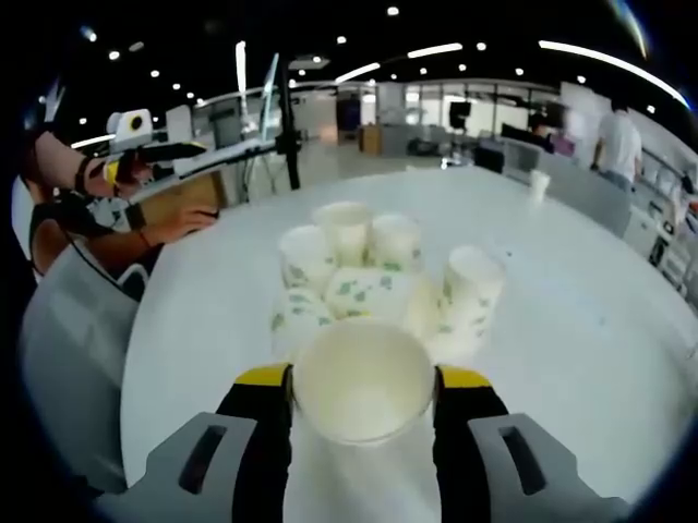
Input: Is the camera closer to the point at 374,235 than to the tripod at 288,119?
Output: yes
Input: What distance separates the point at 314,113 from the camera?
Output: 471 cm
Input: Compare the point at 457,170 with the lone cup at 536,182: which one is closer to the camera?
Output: the lone cup at 536,182
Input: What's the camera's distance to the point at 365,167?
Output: 406 cm
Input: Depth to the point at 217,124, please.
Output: 421 cm
